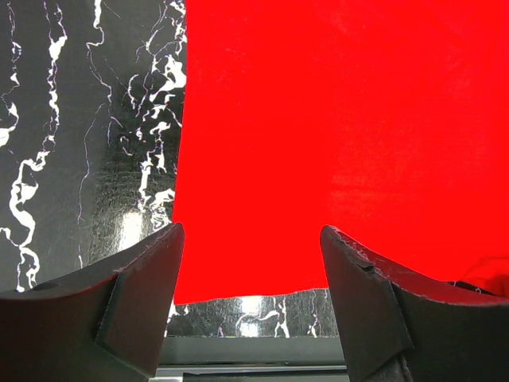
| the red cloth at (348, 114) left/right of gripper | right |
| the red cloth at (348, 114) approach depth from the gripper tips (millimetres) | 247 |
